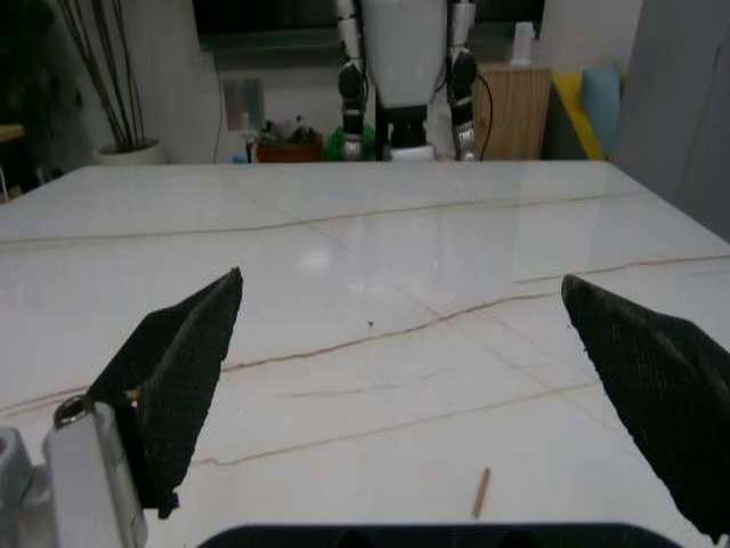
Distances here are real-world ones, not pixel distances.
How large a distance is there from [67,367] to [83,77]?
2.780 m

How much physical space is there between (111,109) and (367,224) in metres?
2.311

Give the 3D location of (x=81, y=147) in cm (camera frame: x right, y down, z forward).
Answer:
(-199.1, -66.2, 261.3)

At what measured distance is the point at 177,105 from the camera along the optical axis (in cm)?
247.0

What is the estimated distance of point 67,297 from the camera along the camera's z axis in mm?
477

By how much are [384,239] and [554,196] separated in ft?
1.140

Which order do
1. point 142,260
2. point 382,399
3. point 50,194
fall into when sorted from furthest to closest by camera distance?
point 50,194 > point 142,260 > point 382,399

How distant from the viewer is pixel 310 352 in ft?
1.267

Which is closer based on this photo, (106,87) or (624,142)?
(624,142)

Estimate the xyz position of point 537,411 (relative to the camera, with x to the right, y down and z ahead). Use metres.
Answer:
(0.156, 0.092, 0.318)

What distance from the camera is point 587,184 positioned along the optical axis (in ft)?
2.386

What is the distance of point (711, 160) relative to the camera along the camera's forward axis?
1.061 meters

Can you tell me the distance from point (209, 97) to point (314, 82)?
71.2 cm

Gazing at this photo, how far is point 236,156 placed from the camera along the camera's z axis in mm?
2513

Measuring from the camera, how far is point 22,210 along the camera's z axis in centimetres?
72.0

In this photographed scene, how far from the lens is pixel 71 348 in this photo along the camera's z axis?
40.1cm

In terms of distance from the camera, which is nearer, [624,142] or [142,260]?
[142,260]
